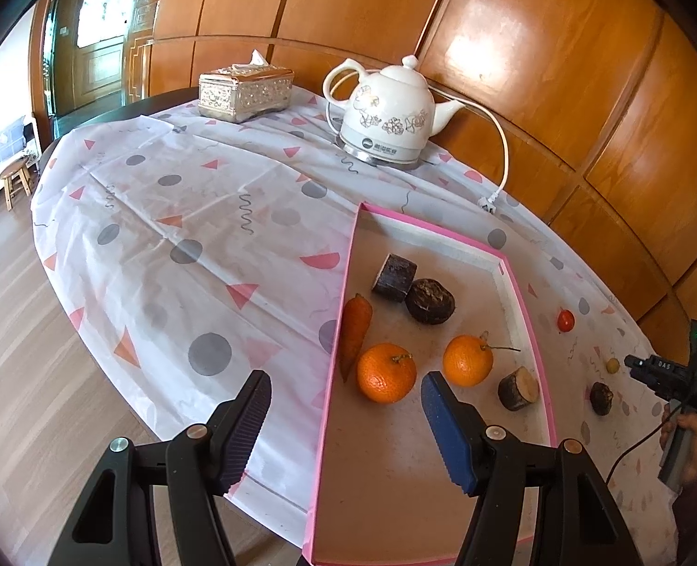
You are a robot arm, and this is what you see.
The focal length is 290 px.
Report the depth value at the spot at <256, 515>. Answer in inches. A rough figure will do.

Roughly 5 in

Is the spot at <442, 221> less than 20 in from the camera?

Yep

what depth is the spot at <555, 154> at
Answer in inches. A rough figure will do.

Roughly 16 in

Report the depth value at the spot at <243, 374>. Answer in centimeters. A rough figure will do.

Roughly 17 cm

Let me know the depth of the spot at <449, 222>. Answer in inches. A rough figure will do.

Roughly 15 in

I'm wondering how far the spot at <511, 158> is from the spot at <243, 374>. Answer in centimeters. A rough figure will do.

Roughly 57 cm

